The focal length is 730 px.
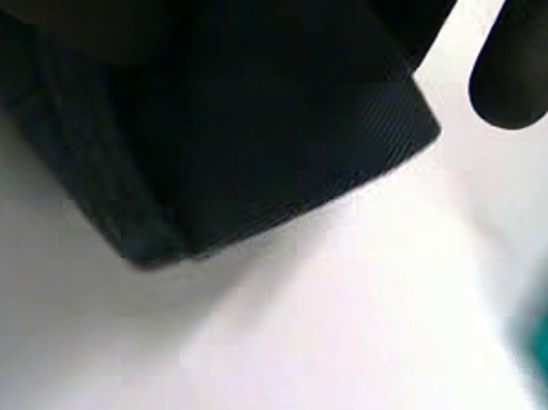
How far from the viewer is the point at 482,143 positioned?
32.4 centimetres

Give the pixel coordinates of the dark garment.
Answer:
[261, 96]

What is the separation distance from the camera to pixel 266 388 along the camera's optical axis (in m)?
0.180

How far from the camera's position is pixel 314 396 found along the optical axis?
7.45 inches

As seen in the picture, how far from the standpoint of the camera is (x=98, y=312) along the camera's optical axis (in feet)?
0.519

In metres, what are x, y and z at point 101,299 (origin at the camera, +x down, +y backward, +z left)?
(0.020, -0.160, 0.037)

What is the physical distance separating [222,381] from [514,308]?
143 mm

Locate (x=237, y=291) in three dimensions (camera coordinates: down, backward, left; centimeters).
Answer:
(2.1, -18.7, 0.9)

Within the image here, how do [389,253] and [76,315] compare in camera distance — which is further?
[389,253]

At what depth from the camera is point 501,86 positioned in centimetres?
12.1

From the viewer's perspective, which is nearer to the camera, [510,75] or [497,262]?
[510,75]

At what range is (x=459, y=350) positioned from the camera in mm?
239

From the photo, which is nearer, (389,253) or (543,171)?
(389,253)

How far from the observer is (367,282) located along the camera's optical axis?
223 millimetres

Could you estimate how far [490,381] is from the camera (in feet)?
0.796

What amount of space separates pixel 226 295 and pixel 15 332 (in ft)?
0.180

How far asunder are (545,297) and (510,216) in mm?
36

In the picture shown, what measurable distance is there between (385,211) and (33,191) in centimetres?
12.5
